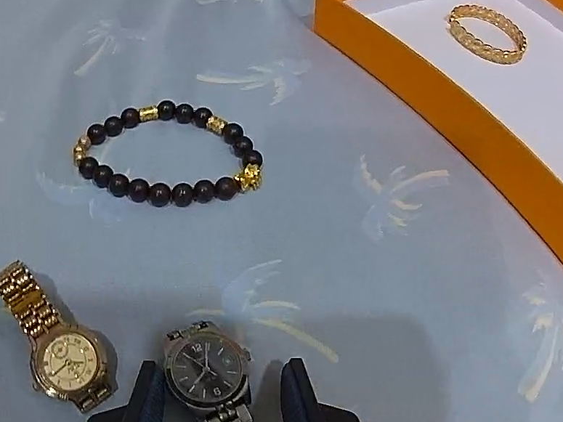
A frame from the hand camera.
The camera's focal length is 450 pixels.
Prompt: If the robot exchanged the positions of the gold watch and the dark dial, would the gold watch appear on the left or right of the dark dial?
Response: Right.

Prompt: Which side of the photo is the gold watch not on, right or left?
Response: Right.

